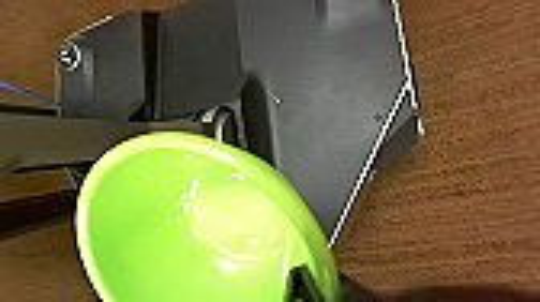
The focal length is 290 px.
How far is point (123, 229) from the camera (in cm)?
14.8
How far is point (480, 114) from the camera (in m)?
0.58
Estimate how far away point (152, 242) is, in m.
0.15
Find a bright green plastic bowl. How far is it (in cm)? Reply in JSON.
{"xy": [197, 226], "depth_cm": 16.9}
